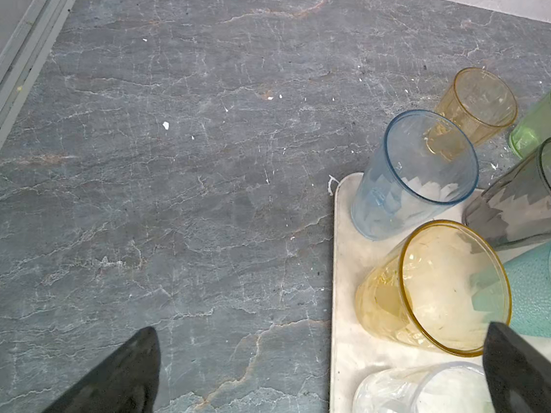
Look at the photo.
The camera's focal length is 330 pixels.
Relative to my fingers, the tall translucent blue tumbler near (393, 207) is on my right.
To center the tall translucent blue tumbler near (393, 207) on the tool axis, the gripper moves 6.3 cm right and 7.2 cm down.
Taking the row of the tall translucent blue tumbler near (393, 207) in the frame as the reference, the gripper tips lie below it.
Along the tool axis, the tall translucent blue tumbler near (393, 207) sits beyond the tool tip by 17.3 cm.
